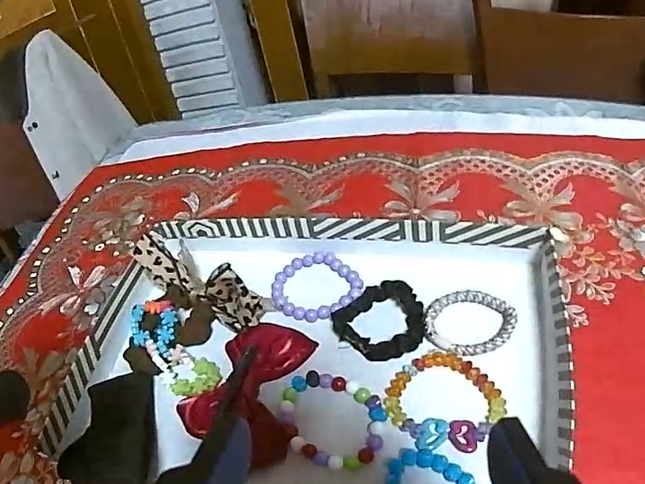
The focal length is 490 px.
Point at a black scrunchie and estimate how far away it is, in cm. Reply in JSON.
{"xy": [396, 291], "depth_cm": 34.6}
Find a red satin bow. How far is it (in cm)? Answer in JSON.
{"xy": [286, 349], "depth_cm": 32.2}
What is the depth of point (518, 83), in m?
0.812
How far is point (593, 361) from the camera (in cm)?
29.8
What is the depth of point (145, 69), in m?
1.035
